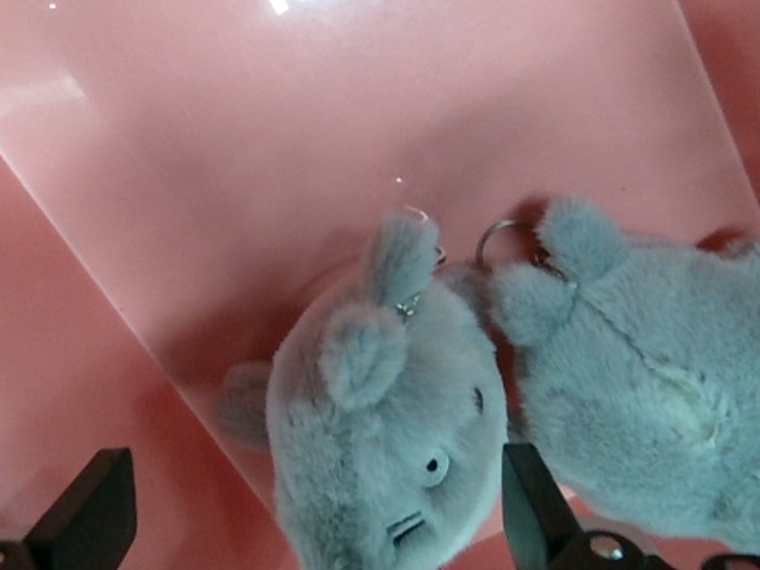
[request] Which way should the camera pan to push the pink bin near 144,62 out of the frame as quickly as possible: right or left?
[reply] Right
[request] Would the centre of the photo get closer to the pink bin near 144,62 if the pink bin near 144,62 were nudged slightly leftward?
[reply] No
